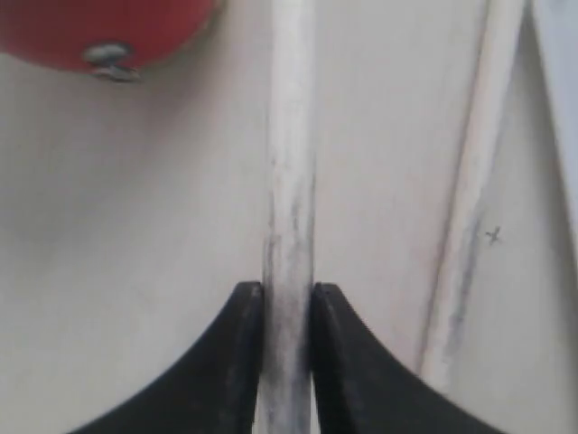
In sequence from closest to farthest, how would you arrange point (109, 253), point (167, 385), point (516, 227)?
1. point (167, 385)
2. point (516, 227)
3. point (109, 253)

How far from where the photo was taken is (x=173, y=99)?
22.7 centimetres

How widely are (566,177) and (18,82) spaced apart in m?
0.277

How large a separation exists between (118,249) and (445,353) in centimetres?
16.8

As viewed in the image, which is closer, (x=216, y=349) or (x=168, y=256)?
(x=216, y=349)

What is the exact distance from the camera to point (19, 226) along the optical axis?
235mm

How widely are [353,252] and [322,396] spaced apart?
125mm

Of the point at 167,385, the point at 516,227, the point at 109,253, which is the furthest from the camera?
the point at 109,253

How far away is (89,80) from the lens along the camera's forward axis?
0.763 ft

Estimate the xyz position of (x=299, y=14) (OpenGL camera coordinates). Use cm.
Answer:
(0.3, 4.7, -11.5)

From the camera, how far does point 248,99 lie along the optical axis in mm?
223

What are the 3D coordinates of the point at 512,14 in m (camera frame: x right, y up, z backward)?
(0.105, 0.085, -0.209)

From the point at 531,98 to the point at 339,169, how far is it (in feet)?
0.309

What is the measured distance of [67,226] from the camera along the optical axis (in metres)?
0.232

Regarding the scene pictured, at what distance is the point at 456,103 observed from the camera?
21.2cm

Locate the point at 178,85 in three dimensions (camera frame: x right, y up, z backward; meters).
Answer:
(-0.055, 0.057, -0.227)

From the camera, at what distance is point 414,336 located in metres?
0.213

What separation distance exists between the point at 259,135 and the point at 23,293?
0.486 feet

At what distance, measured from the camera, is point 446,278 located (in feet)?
0.689

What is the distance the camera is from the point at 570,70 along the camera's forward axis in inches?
8.12

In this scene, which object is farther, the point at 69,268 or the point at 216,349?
the point at 69,268

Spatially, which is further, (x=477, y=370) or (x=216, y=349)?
(x=477, y=370)
